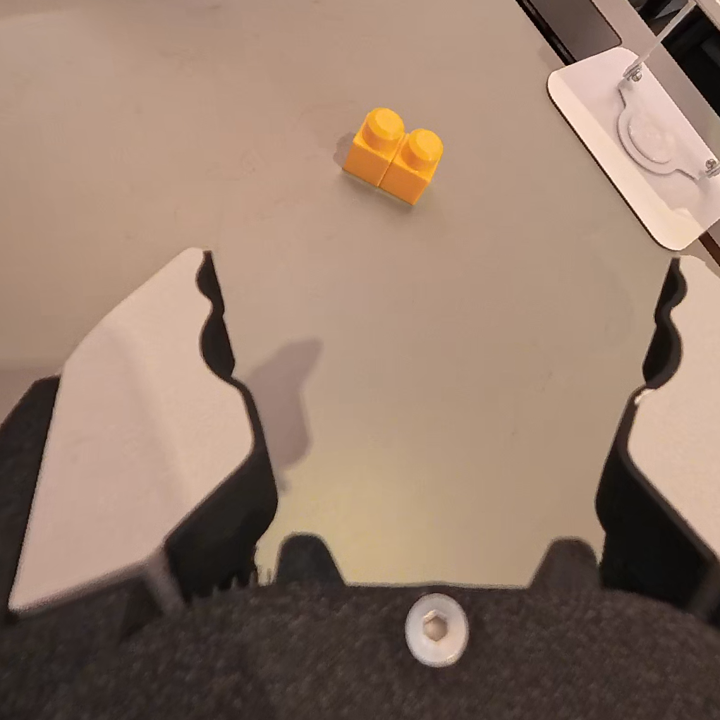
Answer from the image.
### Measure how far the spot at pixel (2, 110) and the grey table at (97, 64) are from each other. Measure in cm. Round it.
7 cm.

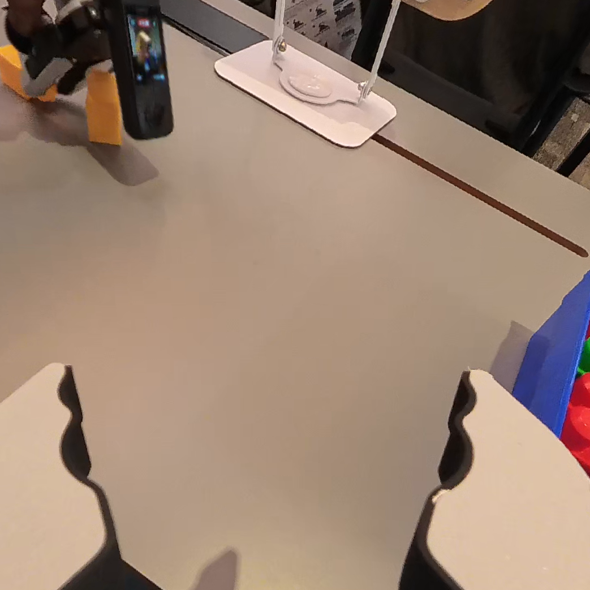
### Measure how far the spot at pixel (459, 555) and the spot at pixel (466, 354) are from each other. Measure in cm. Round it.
40 cm.

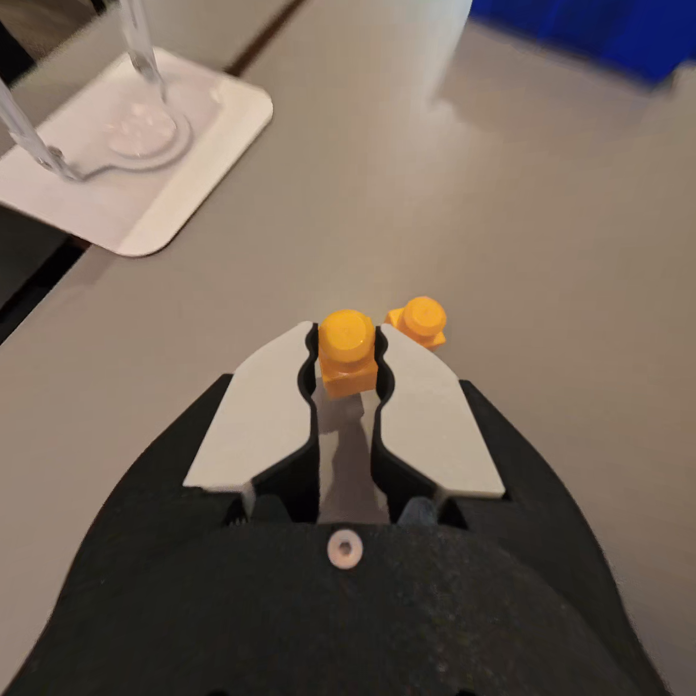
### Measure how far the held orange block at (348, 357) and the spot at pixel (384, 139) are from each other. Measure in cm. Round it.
29 cm.

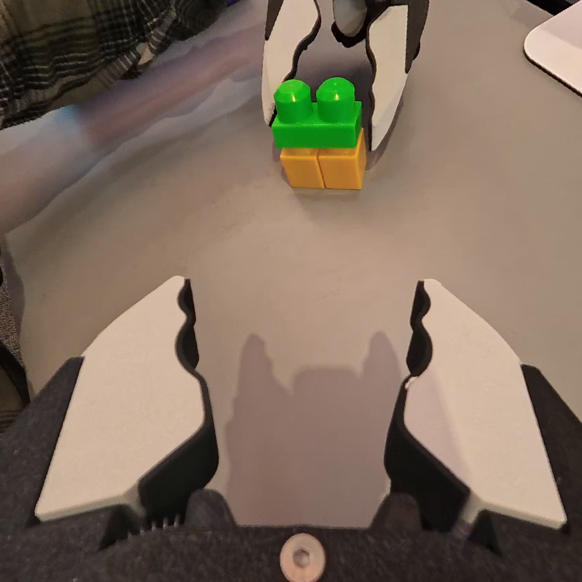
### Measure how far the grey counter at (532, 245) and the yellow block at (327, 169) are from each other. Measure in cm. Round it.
16 cm.

